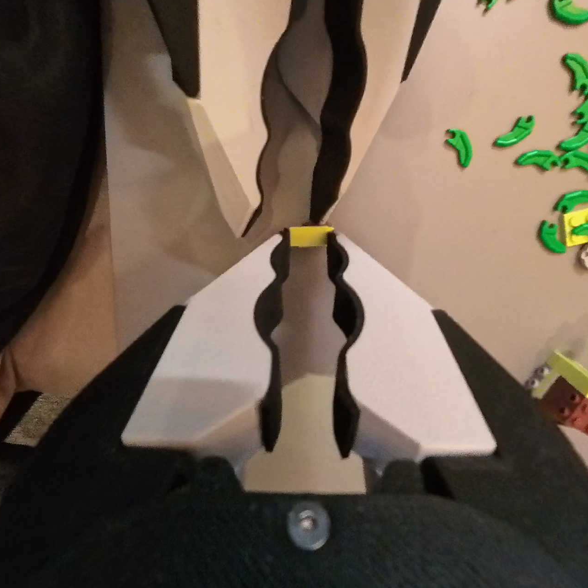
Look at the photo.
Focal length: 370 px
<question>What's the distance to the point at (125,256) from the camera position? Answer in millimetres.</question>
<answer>193 mm</answer>
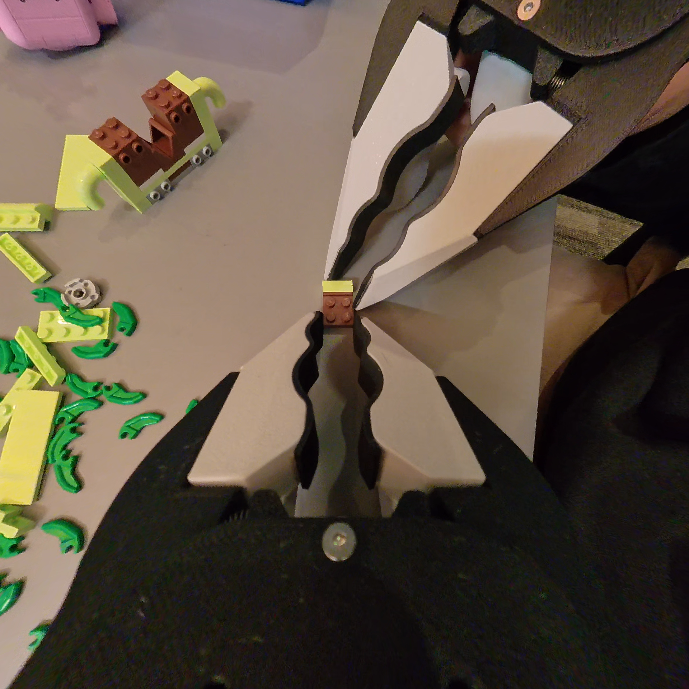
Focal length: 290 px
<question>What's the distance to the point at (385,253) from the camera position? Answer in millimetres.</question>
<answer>167 mm</answer>
